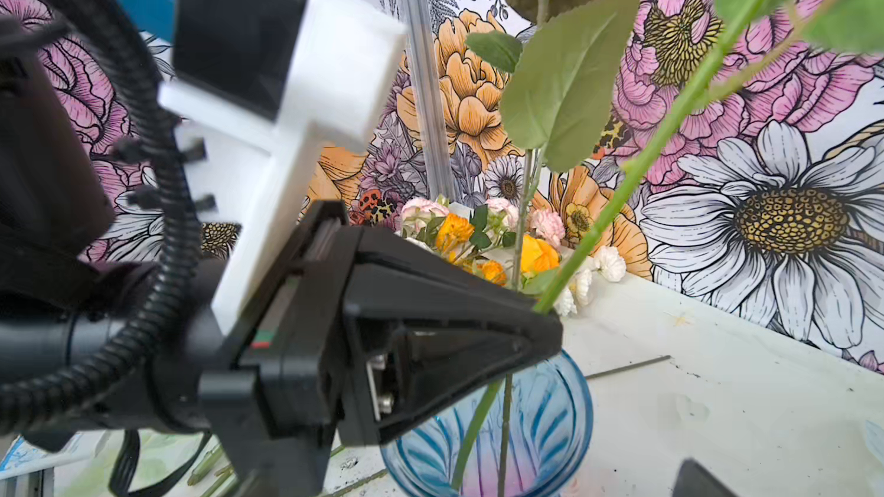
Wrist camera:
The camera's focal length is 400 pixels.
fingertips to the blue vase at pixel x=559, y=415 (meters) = 0.115
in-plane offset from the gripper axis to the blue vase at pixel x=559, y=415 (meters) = 0.044 right / 0.068 down
